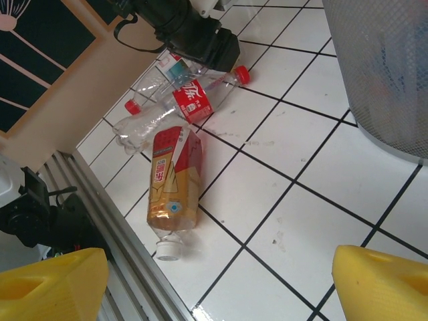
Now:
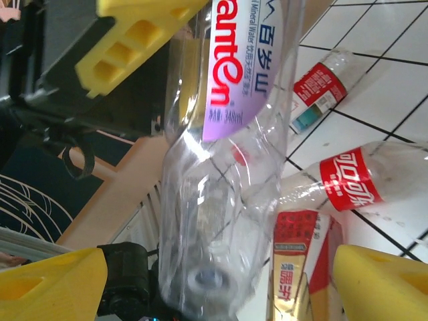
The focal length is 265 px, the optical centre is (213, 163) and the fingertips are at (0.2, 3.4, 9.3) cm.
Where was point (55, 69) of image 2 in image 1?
out of view
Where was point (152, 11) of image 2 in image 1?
out of view
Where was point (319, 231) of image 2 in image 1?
[182, 136]
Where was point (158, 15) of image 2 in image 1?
out of view
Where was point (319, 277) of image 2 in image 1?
[182, 162]
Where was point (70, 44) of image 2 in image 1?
out of view
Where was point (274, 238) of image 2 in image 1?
[153, 149]
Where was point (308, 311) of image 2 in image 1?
[174, 182]
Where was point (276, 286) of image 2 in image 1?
[154, 175]
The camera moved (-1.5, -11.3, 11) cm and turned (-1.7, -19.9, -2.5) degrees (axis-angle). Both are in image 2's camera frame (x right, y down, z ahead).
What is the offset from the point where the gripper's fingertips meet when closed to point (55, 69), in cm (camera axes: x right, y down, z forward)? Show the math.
Match in image 1: out of view, so can't triangulate
Estimated depth ≈ 9.5 cm
Right of the camera = (x - centre x) · depth / focal length = (55 - 213) · 9.5 / 265 = -5.7 cm
Down from the camera = (y - centre y) · depth / focal length = (69 - 163) · 9.5 / 265 = -3.4 cm
Offset = (right, down, depth) - fingertips = (-5.7, -3.4, 9.5) - (0.2, 3.4, 9.3) = (-5.9, -6.8, 0.2) cm
Would the fingertips close on that exact spot? no
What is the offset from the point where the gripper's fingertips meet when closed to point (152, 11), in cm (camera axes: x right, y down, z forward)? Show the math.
Match in image 1: out of view, so can't triangulate
Estimated depth ≈ 8.6 cm
Right of the camera = (x - centre x) · depth / focal length = (152 - 213) · 8.6 / 265 = -2.0 cm
Down from the camera = (y - centre y) · depth / focal length = (11 - 163) · 8.6 / 265 = -4.9 cm
Offset = (right, down, depth) - fingertips = (-2.0, -4.9, 8.6) - (0.2, 3.4, 9.3) = (-2.2, -8.3, -0.7) cm
Would the fingertips close on that exact spot? no
